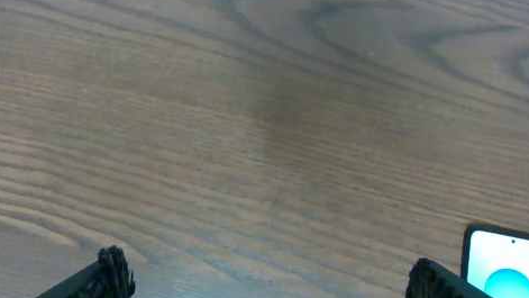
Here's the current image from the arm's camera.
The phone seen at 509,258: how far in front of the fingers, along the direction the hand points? 16.1 cm
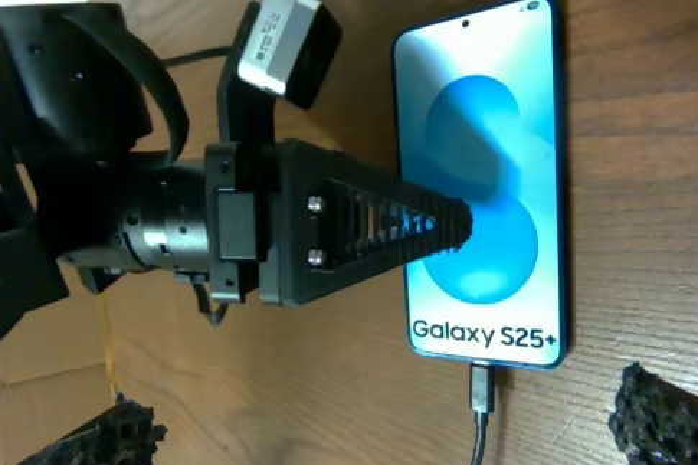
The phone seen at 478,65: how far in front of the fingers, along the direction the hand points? 15.4 cm
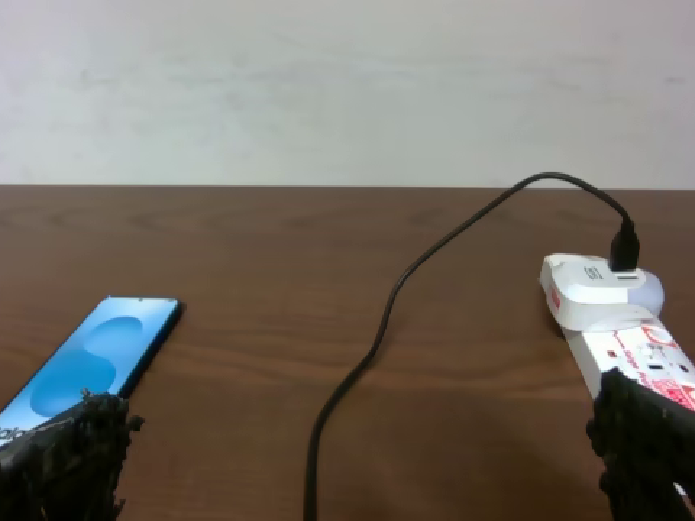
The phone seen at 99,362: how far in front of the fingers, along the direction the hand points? 20.5 cm
